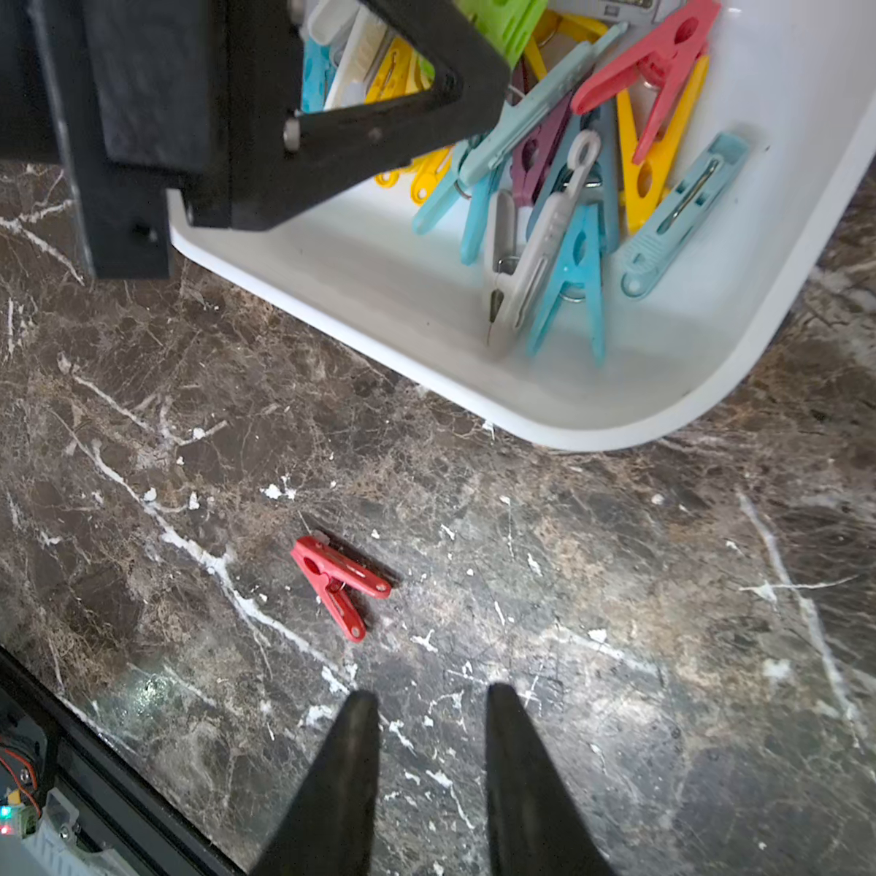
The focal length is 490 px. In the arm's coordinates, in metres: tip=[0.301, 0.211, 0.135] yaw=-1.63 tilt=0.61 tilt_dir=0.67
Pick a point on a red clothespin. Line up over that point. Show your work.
Red clothespin: at (662, 59)
Spot straight below the gripper: (555, 556)
Offset right in the image ≈ 0.038 m
Offset up in the image ≈ 0.169 m
Image right, in the arm's axes = (cos(yaw), sin(yaw)) = (cos(-1.63), sin(-1.63)) = (-0.059, -0.998)
Image up, in the arm's axes = (-sin(yaw), cos(yaw)) = (0.998, -0.059)
Move = offset right × image right + offset up × image up = 0.038 × (-0.059, -0.998) + 0.169 × (0.998, -0.059) = (0.166, -0.048) m
Target = tip + move = (0.301, 0.211) + (0.166, -0.048) = (0.467, 0.163) m
Length of the move = √(0.166² + (-0.048)²) = 0.173 m
Lined up before moving (within 0.02 m)? 0.173 ≥ 0.02, so no
